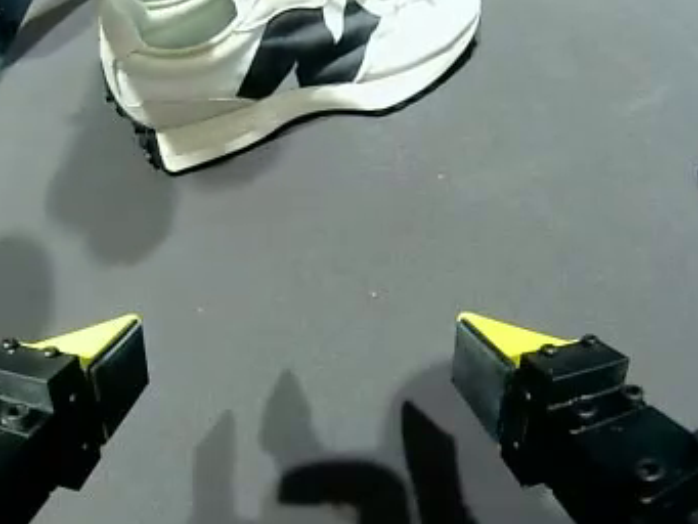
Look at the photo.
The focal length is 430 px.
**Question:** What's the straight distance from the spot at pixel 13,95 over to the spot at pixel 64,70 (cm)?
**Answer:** 7.6 cm

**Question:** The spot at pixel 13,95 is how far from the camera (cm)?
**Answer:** 35.6 cm

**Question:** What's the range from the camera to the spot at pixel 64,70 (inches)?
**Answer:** 14.2 in

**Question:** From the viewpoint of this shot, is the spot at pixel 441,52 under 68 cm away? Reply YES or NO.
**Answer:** YES

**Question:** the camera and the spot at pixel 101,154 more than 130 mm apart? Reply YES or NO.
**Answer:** YES

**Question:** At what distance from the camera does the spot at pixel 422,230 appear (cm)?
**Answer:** 25.3 cm

